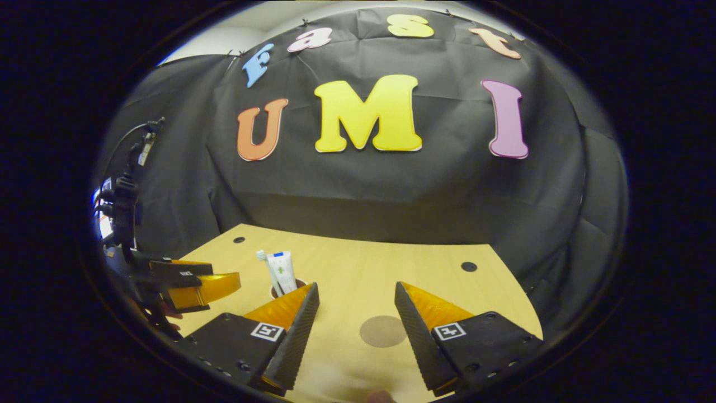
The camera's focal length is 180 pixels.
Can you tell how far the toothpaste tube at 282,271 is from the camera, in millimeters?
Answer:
296
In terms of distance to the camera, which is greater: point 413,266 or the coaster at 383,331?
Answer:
point 413,266
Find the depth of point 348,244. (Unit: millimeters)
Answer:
603
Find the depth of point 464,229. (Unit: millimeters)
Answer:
552
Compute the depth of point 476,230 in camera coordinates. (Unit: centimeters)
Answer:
54
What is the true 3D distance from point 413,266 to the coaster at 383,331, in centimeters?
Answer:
25
